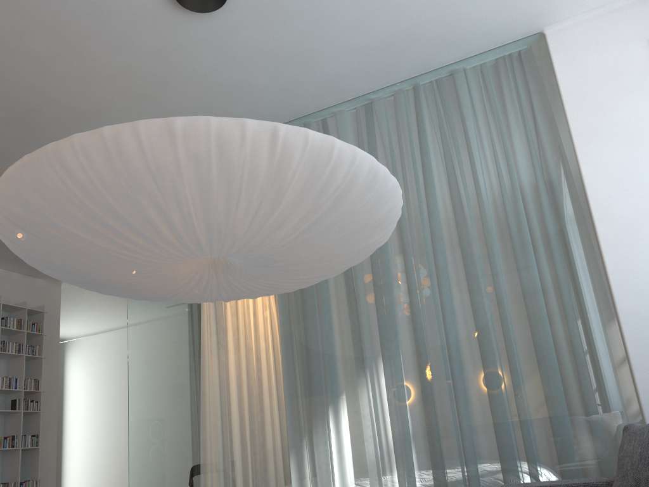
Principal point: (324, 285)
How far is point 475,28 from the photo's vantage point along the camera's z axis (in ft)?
9.59

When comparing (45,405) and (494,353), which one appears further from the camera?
(45,405)

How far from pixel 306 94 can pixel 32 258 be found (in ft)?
6.37

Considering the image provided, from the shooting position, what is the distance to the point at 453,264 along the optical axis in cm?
292

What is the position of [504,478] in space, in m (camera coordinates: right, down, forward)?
(0.84, 0.89, 2.60)

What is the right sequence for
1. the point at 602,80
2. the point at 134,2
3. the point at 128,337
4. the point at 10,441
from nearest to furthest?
the point at 134,2
the point at 602,80
the point at 128,337
the point at 10,441

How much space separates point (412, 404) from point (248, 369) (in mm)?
998

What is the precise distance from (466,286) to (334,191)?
1.38 metres

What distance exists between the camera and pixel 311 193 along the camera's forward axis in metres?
1.68

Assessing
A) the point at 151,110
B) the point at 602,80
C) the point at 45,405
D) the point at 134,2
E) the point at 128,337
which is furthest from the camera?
the point at 45,405

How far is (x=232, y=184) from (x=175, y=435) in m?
2.27

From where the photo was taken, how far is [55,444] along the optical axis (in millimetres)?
5616

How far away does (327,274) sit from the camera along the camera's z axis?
7.68 ft

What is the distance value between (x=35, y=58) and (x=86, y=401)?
631cm

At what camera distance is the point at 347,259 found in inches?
86.6

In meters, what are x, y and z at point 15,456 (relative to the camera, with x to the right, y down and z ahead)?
(-2.77, 1.53, 5.02)

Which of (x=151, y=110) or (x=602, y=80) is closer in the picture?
(x=602, y=80)

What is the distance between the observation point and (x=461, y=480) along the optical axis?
267 cm

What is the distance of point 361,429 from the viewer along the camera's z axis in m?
2.93

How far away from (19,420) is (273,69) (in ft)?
13.2

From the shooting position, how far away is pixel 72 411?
8.15 meters

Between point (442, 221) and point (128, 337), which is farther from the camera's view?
point (128, 337)

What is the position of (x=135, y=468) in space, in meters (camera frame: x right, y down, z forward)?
(-1.17, 1.13, 3.46)
